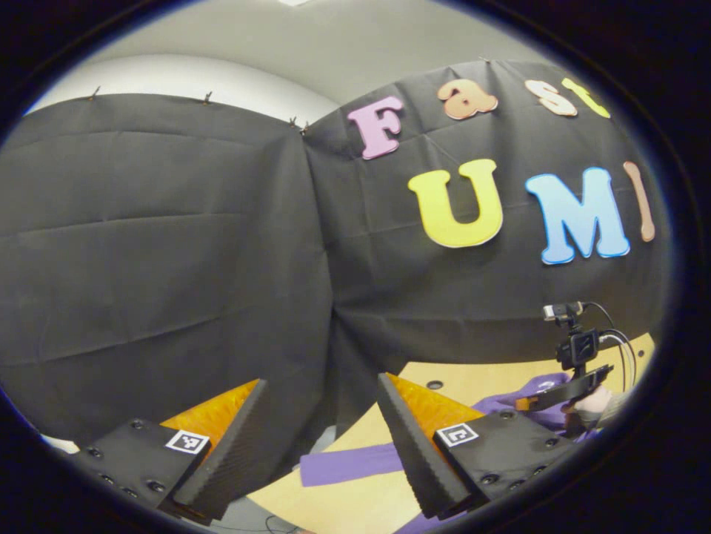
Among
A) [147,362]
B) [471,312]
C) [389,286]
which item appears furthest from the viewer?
[389,286]

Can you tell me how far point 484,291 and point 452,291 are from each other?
0.136m

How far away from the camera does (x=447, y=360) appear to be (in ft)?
2.880

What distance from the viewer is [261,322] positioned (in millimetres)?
930

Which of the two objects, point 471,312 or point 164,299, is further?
point 471,312

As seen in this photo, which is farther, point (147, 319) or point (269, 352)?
point (269, 352)

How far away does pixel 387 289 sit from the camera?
106.8cm

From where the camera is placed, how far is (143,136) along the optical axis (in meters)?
0.536

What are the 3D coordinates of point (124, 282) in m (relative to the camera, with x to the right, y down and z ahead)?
(-0.758, 0.057, 0.504)

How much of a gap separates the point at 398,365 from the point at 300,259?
76.2 centimetres

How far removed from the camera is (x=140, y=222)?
0.567m

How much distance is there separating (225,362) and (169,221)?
66.6 cm

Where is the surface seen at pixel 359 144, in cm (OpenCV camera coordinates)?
(4.6, -71.9, 108.7)

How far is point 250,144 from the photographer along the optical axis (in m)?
0.996

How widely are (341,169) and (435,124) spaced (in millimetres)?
571

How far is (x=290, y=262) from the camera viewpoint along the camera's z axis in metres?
1.102

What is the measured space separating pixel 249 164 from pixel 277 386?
1.228m

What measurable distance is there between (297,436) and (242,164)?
163.0cm

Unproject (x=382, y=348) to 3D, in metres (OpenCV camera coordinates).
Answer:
(0.143, 0.446, 1.094)

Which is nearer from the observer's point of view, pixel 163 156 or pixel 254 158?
pixel 163 156

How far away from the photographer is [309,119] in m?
1.338

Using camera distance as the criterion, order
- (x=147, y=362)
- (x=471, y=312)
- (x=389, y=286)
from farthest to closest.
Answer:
(x=389, y=286) → (x=471, y=312) → (x=147, y=362)

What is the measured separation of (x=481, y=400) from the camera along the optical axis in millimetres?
541
